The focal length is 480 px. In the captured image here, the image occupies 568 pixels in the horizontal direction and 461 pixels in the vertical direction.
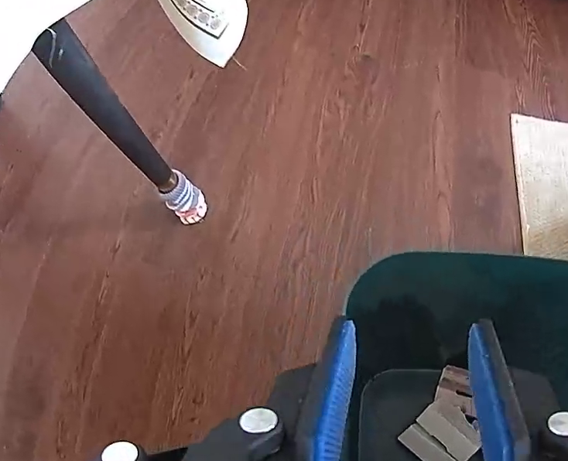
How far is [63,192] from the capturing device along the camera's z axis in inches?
30.53

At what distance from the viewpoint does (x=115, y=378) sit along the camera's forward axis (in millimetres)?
603

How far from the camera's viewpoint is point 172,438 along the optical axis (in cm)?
55.6

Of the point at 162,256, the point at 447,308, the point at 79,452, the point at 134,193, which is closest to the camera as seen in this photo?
the point at 447,308

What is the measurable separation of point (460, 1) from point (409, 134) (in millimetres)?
461

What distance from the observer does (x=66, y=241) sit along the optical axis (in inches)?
28.41

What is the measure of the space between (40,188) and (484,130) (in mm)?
797

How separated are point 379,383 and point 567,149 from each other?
0.524 m

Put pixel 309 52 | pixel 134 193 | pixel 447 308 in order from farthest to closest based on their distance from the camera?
pixel 309 52 → pixel 134 193 → pixel 447 308

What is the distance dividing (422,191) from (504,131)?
20.6 cm

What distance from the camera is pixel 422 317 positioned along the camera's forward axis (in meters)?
0.434

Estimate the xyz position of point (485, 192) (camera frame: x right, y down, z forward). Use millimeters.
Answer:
(309, -58, 686)

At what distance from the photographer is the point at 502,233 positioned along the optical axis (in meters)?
0.646

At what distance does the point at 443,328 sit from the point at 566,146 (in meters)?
0.485

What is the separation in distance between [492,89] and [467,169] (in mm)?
211

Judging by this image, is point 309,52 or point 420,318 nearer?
point 420,318

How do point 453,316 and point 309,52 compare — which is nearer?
point 453,316

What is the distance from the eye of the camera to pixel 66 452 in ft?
1.823

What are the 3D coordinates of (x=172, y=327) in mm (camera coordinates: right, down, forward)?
(-157, 130, 632)

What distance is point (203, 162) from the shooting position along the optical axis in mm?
771

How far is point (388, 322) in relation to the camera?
0.439 metres

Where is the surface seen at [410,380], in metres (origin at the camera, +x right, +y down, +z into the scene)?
(0.149, 0.188, 0.554)

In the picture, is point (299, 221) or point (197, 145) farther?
point (197, 145)
